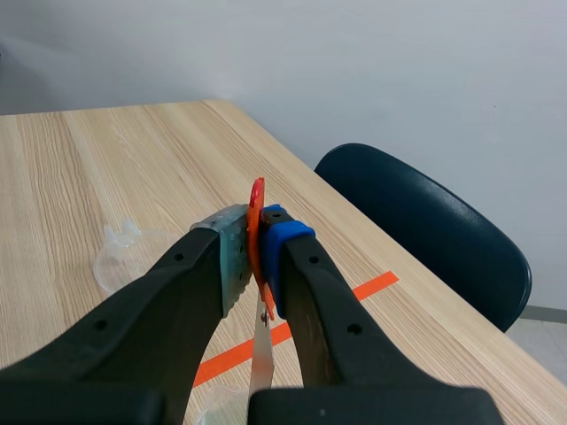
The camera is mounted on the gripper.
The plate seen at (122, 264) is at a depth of 450 mm.
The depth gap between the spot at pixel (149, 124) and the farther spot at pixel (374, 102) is 166 mm.
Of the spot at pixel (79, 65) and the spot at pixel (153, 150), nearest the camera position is the spot at pixel (153, 150).
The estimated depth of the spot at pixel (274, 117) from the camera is 956 mm.
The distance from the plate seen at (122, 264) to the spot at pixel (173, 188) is 186 mm.
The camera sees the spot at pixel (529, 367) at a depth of 434 mm.
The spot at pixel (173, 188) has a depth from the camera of 600 mm.
